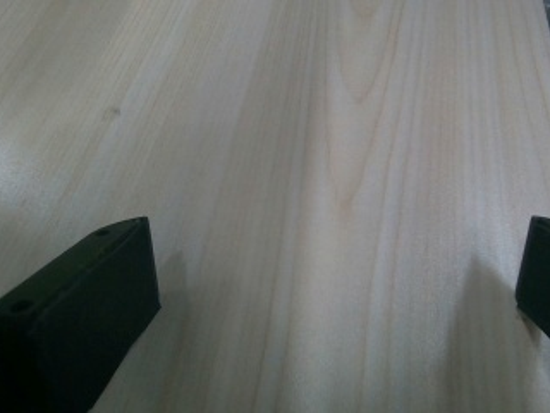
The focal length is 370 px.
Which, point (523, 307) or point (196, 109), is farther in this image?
point (196, 109)

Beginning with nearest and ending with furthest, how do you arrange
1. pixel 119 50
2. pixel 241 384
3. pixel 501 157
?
pixel 241 384
pixel 501 157
pixel 119 50

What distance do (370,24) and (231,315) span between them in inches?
4.69

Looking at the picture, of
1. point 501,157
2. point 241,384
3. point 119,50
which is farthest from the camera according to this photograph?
point 119,50

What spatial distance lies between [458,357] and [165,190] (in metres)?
0.092

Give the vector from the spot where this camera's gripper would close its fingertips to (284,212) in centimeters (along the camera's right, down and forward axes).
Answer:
(-1.4, -0.6, -0.4)

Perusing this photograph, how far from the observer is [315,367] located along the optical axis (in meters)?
0.090

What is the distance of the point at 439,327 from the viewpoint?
3.65 inches

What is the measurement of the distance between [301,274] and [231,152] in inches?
1.78

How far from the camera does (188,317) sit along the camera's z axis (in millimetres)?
97

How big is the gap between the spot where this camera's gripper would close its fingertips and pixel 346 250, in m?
0.011

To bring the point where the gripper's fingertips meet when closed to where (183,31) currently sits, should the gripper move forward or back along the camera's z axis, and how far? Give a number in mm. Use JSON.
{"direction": "forward", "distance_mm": 33}

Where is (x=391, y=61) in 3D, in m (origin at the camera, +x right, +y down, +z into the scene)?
(0.043, -0.053, 0.134)

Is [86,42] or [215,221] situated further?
[86,42]

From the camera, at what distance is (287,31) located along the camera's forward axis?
0.143 m

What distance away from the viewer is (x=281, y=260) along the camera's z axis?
103 millimetres

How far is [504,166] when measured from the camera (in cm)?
11.2

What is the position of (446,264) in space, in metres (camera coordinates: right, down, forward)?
(0.047, 0.016, 0.100)

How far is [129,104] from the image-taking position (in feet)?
0.427

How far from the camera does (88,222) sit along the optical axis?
11.1 centimetres

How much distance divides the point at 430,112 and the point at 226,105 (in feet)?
0.228

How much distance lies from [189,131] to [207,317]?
0.197 feet

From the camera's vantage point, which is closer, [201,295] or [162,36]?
[201,295]

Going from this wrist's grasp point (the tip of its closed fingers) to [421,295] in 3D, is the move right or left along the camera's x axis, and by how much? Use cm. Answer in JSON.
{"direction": "right", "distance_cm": 2.2}

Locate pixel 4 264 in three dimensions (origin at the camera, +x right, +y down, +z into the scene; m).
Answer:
(-0.074, 0.016, 0.106)

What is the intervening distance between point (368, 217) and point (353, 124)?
34mm

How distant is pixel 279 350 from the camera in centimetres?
9.3
